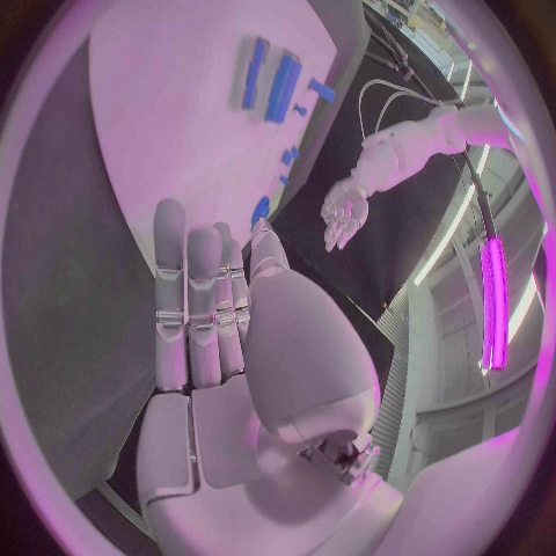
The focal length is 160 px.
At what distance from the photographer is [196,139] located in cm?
9.9

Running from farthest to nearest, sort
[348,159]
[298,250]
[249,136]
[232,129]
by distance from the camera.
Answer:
[298,250], [348,159], [249,136], [232,129]

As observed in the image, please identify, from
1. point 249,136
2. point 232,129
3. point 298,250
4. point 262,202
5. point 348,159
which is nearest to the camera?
point 232,129

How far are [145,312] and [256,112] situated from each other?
220mm

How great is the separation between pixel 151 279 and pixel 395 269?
129.9 centimetres

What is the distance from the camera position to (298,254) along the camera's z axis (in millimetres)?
1065

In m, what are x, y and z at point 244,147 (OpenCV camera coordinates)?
(-0.033, -0.126, 0.163)

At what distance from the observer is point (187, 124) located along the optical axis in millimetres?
83

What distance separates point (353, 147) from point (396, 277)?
832 millimetres

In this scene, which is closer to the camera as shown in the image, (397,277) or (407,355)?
(397,277)

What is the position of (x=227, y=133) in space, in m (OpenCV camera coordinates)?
(-0.044, -0.113, 0.125)

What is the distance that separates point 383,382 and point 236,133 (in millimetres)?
1464

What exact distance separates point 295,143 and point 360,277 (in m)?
1.008

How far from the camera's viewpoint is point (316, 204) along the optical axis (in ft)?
2.794

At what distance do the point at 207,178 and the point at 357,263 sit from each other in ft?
3.607

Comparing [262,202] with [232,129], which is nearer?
[232,129]

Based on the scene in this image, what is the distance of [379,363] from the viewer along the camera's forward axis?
0.986 m

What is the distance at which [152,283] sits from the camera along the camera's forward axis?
141 mm

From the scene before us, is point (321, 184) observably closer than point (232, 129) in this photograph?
No

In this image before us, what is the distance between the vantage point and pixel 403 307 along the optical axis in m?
1.475

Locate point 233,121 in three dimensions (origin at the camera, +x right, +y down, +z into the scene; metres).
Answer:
(-0.037, -0.122, 0.120)

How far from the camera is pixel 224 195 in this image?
0.184 meters

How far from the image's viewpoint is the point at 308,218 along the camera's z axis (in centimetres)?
92.1
